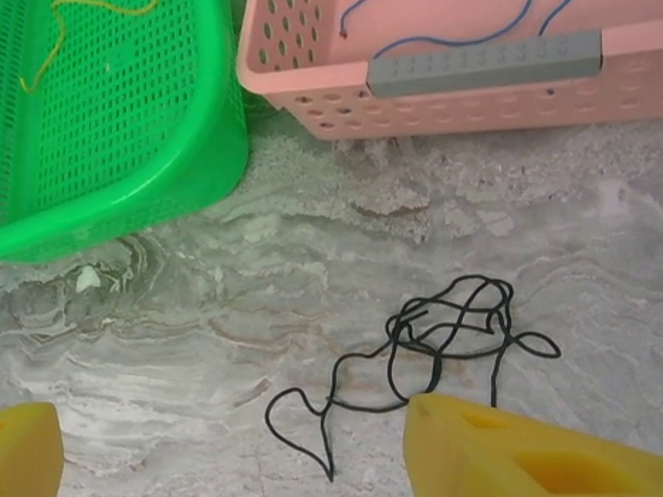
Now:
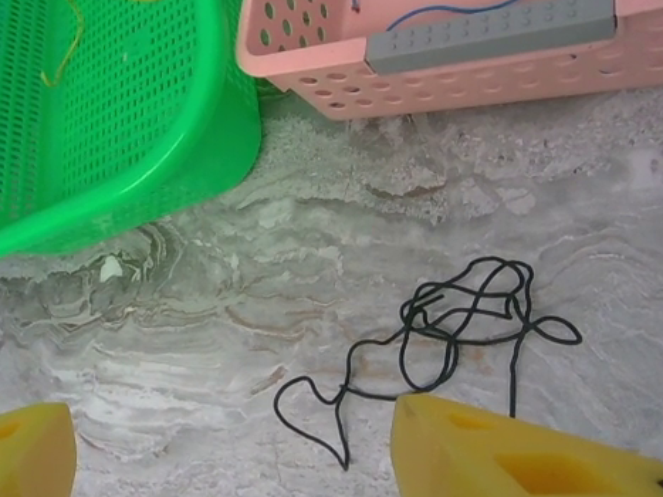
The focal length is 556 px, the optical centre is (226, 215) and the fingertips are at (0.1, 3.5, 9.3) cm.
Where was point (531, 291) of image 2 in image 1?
[511, 308]
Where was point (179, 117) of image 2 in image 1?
[180, 128]
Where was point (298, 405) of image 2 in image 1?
[282, 417]
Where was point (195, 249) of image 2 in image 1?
[177, 261]
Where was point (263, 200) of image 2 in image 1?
[248, 215]
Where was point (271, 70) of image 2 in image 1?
[271, 88]
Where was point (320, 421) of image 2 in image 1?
[304, 433]
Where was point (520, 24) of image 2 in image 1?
[515, 58]
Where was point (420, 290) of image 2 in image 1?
[407, 305]
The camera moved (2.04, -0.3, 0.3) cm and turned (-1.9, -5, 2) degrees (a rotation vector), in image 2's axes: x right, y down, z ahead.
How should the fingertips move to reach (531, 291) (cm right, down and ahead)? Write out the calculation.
In image 1: (511, 308)
Lens distortion: small
Corrected for the turn = (511, 308) rotated by (1.9, 5, -2) degrees = (577, 282)
Parallax in x = 577 - 531 = 46 px
Pixels from centre = 577 - 226 = 351 px
Depth = (focal length × move right - pixels from centre × move ahead) / parallax = (556 × 2.04 - 351 × 0.3) / 46 = (1134.24 - 105.3) / 46 = 1028.94 / 46 = 22.4 cm
Right of the camera = (x - centre x) × depth / focal length = (531 - 226) × 22.4 / 556 = 12.3 cm
Down from the camera = (y - centre y) × depth / focal length = (291 - 215) × 22.4 / 556 = 3.1 cm
From the fingertips = (right, down, depth) - fingertips = (12.3, 3.1, 22.4) - (0.1, 3.5, 9.3) = (12.2, -0.4, 13.1) cm
Would the fingertips close on that exact spot? no
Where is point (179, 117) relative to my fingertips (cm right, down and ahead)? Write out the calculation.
In image 1: (180, 128)
Lens distortion: small
Corrected for the turn = (180, 128) rotated by (1.9, 5, -2) degrees = (225, 110)
Parallax in x = 225 - 179 = 46 px
Pixels from centre = 225 - 226 = -1 px
Depth = (focal length × move right - pixels from centre × move ahead) / parallax = (556 × 2.04 - (-1) × 0.3) / 46 = (1134.24 - (-0.3)) / 46 = 1134.54 / 46 = 24.7 cm
Right of the camera = (x - centre x) × depth / focal length = (179 - 226) × 24.7 / 556 = -2.1 cm
Down from the camera = (y - centre y) × depth / focal length = (117 - 215) × 24.7 / 556 = -4.4 cm
From the fingertips = (right, down, depth) - fingertips = (-2.1, -4.4, 24.7) - (0.1, 3.5, 9.3) = (-2.2, -7.9, 15.4) cm
Would the fingertips close on that exact spot? no
